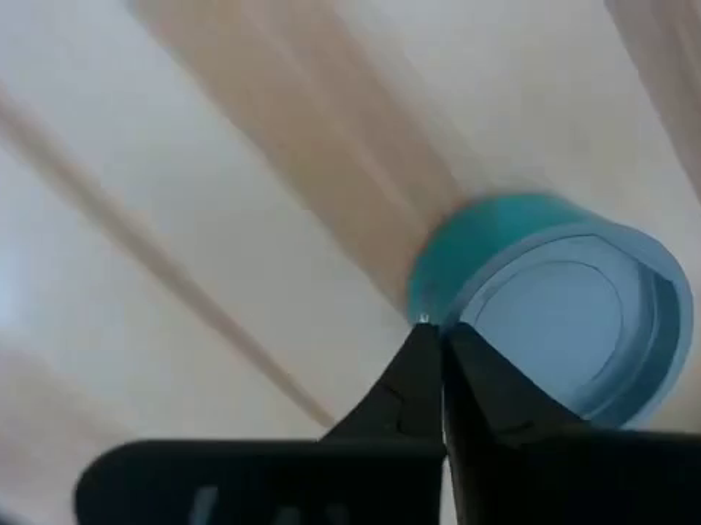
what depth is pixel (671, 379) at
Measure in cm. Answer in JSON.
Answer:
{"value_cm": 12.9}
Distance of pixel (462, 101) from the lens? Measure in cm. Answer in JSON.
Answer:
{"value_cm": 12.0}
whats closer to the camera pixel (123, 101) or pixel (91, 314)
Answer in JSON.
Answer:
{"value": "pixel (123, 101)"}
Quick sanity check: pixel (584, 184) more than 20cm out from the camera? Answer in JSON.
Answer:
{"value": false}
